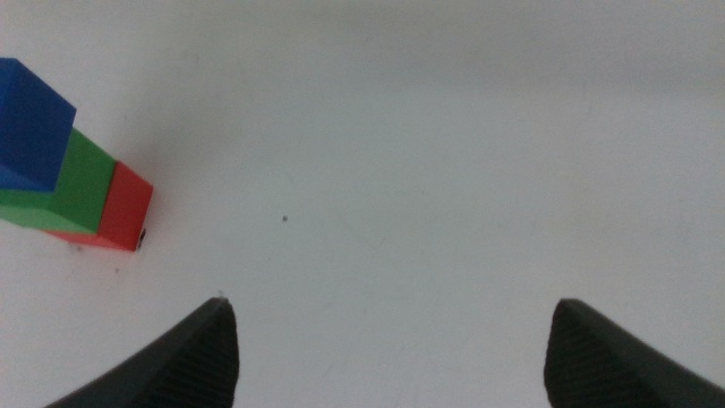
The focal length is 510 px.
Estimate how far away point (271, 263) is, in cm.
36.7
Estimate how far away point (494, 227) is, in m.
0.372
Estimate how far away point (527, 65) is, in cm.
41.9
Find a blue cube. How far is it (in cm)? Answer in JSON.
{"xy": [36, 112], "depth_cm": 26.0}
